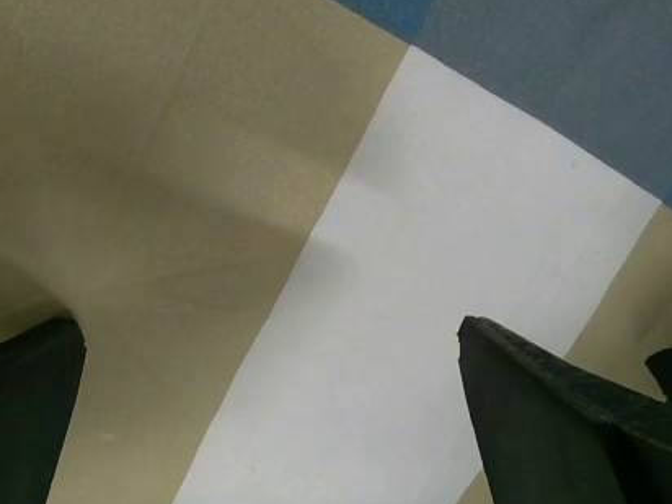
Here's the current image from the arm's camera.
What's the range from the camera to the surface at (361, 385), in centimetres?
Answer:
20.4 cm.
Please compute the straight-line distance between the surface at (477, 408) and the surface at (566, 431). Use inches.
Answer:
1.8 in.
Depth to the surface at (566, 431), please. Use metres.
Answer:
0.096 m.
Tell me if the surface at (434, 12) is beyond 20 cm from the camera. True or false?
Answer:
False.
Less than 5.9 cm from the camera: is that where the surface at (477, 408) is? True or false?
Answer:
False.
